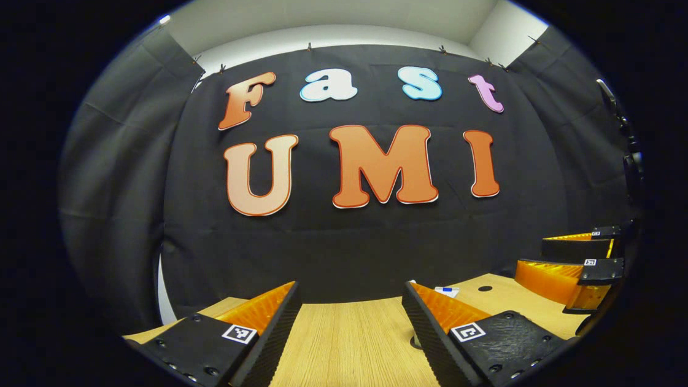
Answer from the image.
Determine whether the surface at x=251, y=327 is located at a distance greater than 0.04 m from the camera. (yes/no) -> Yes.
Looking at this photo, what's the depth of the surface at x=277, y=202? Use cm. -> It's about 54.6 cm away.
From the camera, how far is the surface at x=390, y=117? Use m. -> It's 0.602 m away.
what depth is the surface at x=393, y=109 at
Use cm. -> 60.9 cm, roughly.
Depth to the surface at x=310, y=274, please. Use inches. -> About 20.4 in.
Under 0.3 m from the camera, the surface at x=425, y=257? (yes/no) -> No.
